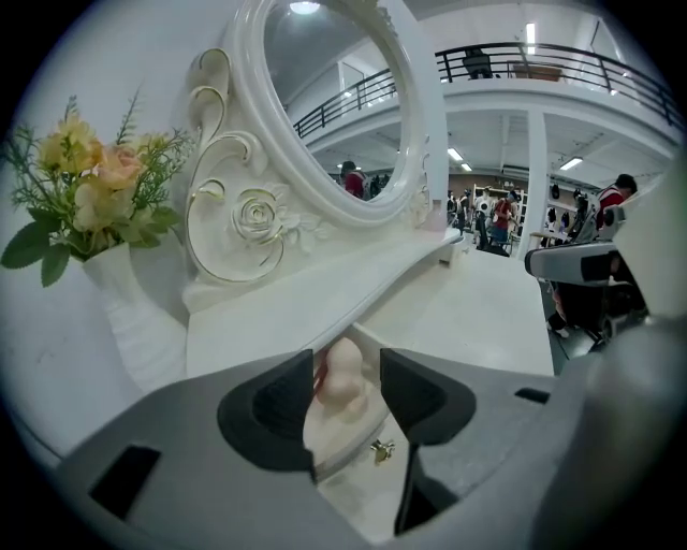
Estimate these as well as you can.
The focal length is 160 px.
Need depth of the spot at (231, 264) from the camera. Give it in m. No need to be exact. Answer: 0.18 m
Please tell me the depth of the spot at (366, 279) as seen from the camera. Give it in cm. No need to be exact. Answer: 23 cm
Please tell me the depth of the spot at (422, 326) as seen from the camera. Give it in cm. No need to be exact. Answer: 25 cm
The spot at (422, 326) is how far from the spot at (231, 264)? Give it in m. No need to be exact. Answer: 0.30 m
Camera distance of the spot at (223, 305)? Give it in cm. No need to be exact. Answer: 18 cm
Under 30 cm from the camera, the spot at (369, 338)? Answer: yes
